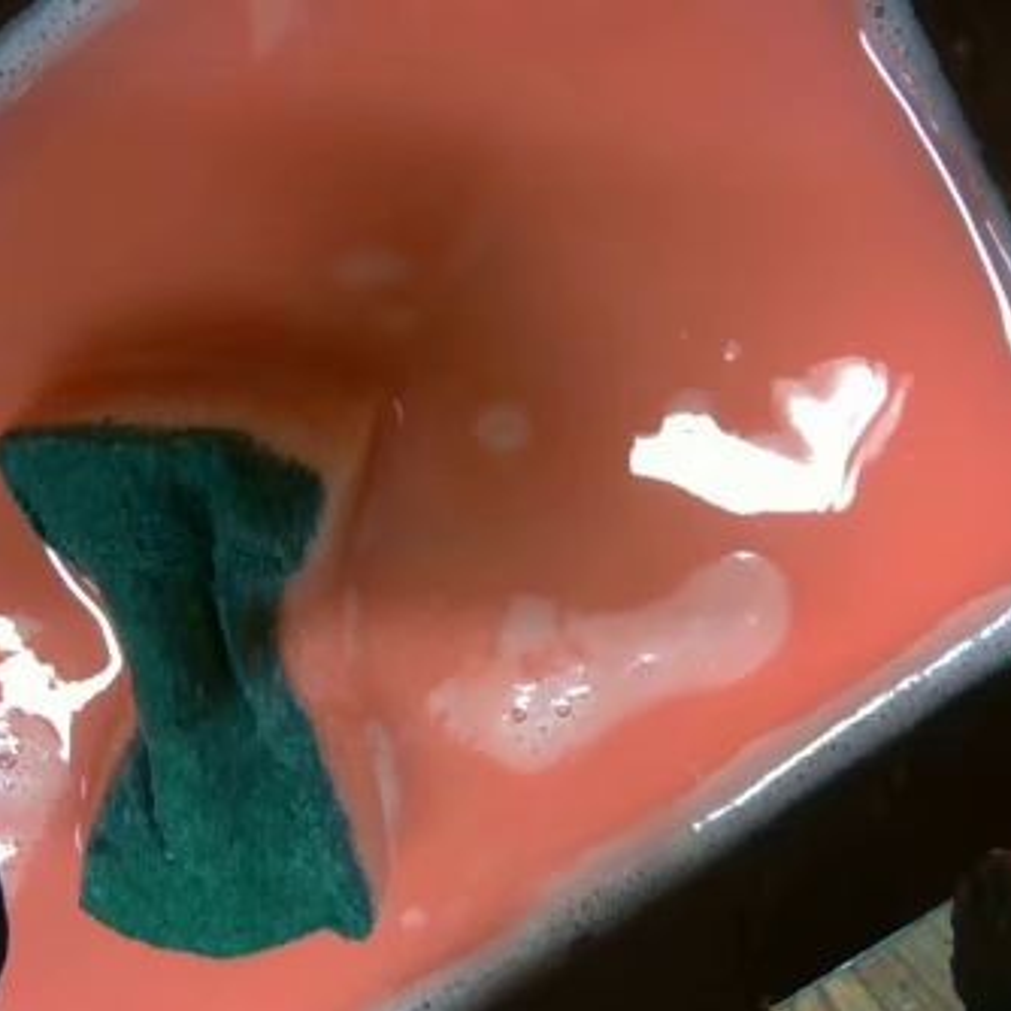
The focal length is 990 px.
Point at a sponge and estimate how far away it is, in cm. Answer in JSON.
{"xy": [180, 488], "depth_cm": 13.0}
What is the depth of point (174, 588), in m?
0.136
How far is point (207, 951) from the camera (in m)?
0.161
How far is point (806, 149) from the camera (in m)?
0.143
